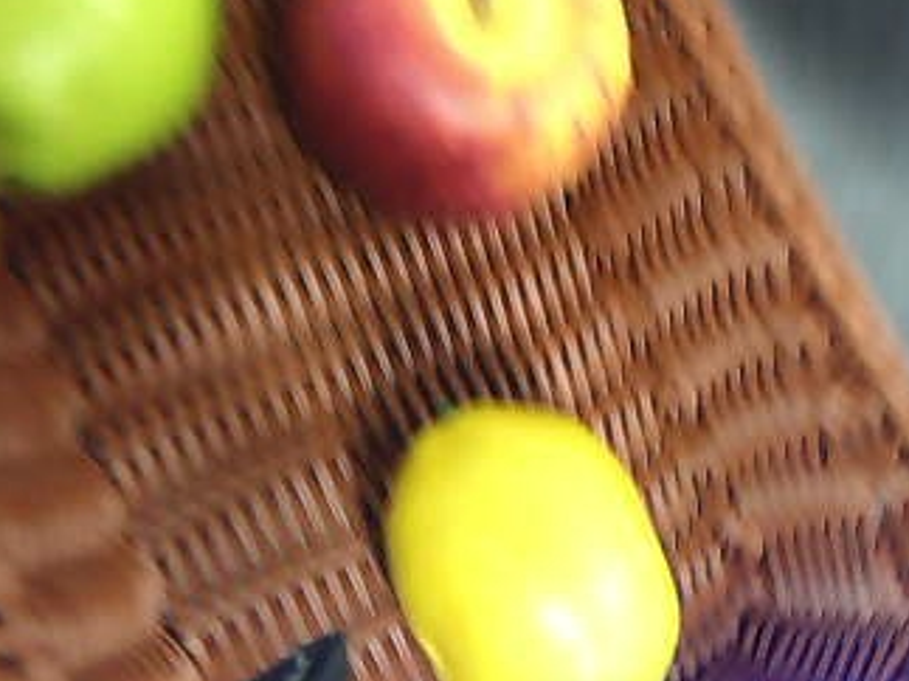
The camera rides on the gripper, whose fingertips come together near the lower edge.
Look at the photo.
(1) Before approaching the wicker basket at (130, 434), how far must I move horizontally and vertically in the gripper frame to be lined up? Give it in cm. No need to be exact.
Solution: left 11 centimetres and down 3 centimetres
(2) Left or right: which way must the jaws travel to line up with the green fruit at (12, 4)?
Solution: left
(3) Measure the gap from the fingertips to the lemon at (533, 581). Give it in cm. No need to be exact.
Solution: 13 centimetres
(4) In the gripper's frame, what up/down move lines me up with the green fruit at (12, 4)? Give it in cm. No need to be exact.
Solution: up 6 centimetres
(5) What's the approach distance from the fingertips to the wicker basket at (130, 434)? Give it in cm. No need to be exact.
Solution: 15 centimetres
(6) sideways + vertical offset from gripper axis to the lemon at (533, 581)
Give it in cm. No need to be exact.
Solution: left 2 centimetres and down 5 centimetres
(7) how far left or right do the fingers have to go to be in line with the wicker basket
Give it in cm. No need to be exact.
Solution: left 11 centimetres
